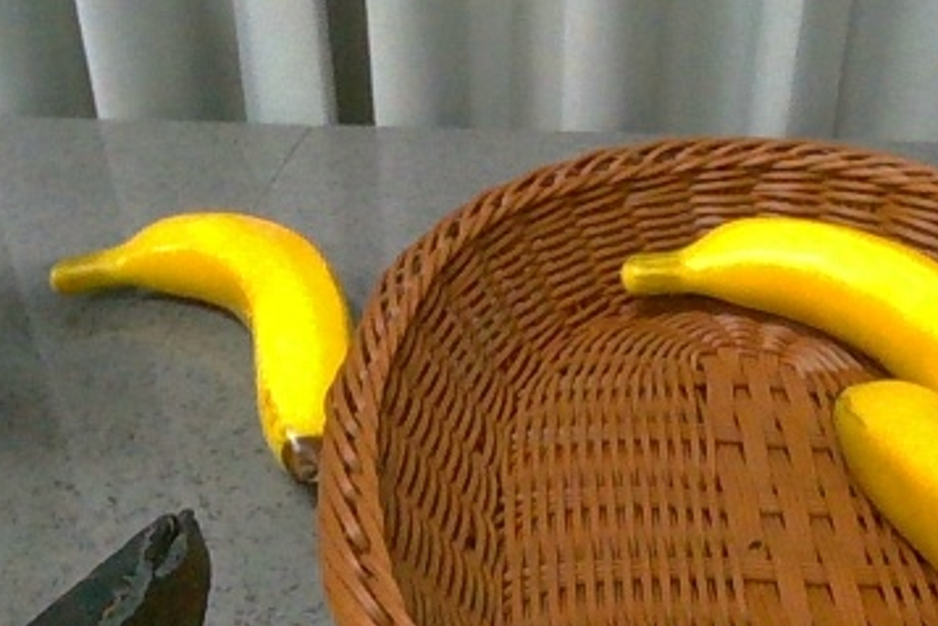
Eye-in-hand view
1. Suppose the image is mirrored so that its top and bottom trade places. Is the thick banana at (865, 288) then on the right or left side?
Right
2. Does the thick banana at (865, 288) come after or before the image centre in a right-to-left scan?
Before
